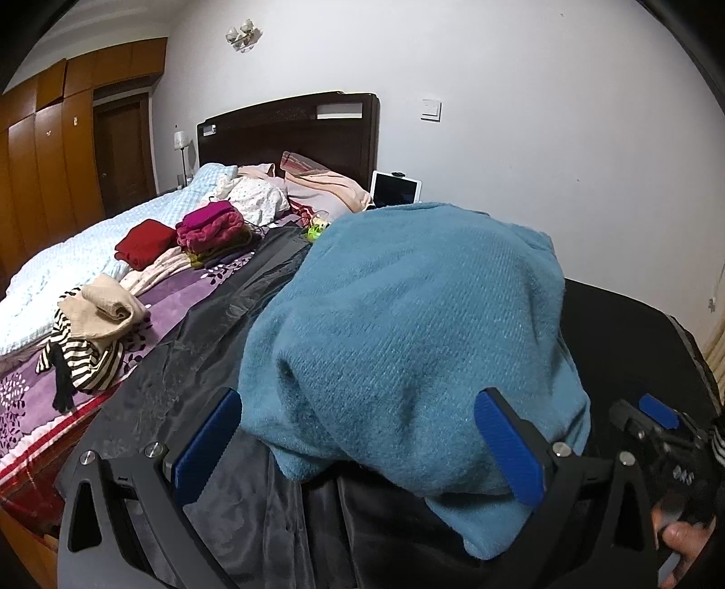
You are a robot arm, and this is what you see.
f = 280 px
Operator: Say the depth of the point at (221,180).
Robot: About 49.5 inches
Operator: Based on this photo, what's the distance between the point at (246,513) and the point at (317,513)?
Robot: About 2.5 inches
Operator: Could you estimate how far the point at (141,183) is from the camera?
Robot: About 99.1 inches
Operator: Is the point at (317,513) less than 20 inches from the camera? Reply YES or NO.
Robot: YES
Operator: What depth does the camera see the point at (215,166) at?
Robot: About 56.8 inches
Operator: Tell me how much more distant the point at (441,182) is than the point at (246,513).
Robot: About 35.8 inches
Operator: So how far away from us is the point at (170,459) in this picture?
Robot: About 2.5 inches
